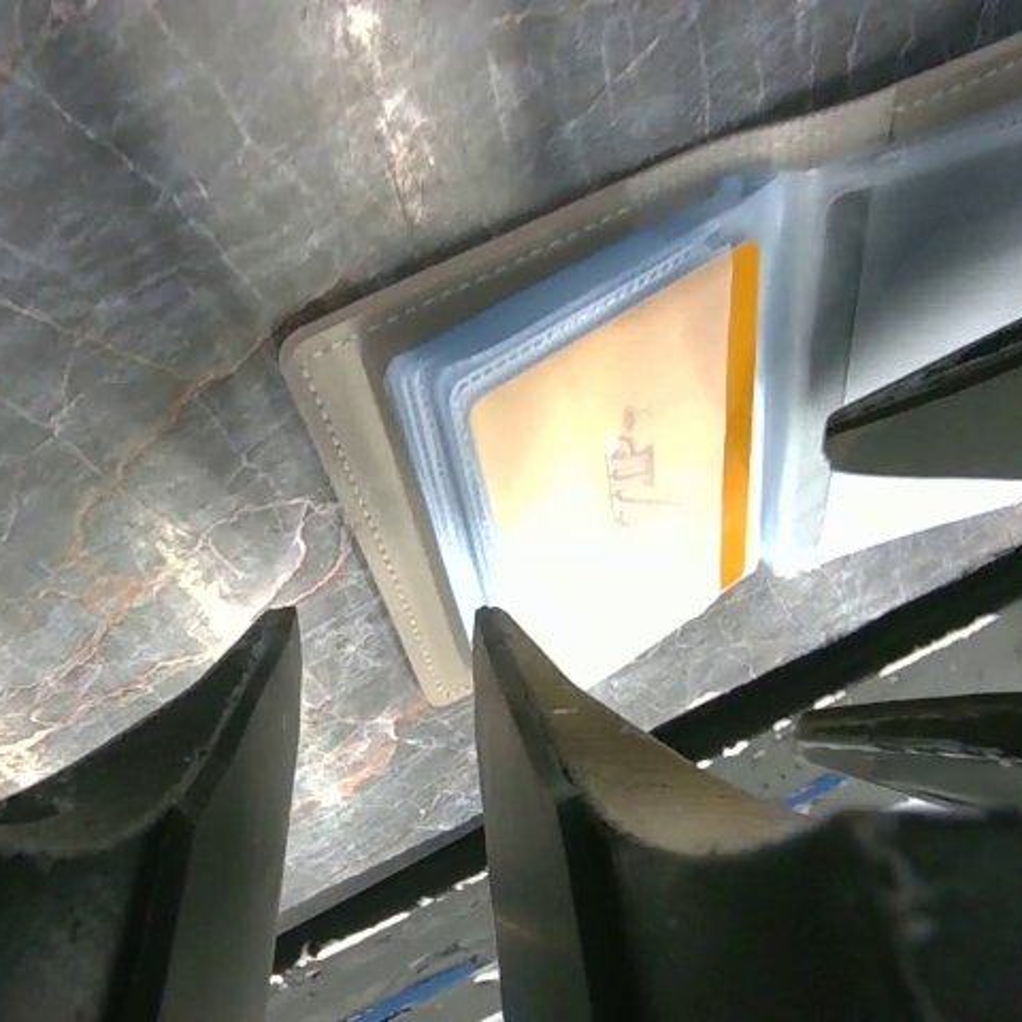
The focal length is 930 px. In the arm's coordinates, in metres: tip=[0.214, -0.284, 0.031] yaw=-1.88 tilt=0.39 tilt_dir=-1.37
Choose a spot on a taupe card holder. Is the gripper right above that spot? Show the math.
Taupe card holder: pixel (386, 509)
Spot straight below the gripper: (338, 530)
Error right in the picture ≈ 0.009 m
Error up in the picture ≈ 0.002 m
Picture right, in the arm's axes = (cos(yaw), sin(yaw)) = (cos(-1.88), sin(-1.88)) = (-0.304, -0.953)
Picture up, in the arm's axes = (-sin(yaw), cos(yaw)) = (0.953, -0.304)
Move = error right × picture right + error up × picture up = 0.009 × (-0.304, -0.953) + 0.002 × (0.953, -0.304) = (-0.001, -0.009) m
Target = tip + move = (0.214, -0.284) + (-0.001, -0.009) = (0.213, -0.293) m
Length of the move = √((-0.001)² + (-0.009)²) = 0.009 m
Lined up (within 0.02 m)? 0.009 < 0.02, so yes
